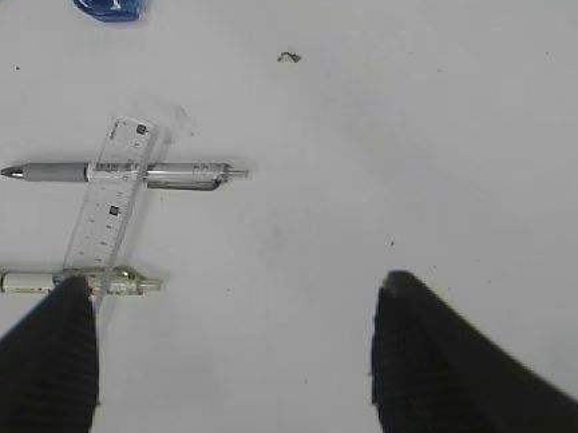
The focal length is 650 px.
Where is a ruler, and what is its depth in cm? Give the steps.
Pixel: (129, 143)
Edges: (89, 266), (135, 121)
Size in pixels = √((135 - 89)² + (266 - 121)²) = 152 px
True size ≈ 9.0 cm
Depth = focal length × true size / size in pixels = 650 × 9.0 / 152 = 38.5 cm
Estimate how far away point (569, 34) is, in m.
0.354
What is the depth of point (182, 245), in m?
0.388
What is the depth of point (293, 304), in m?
0.377
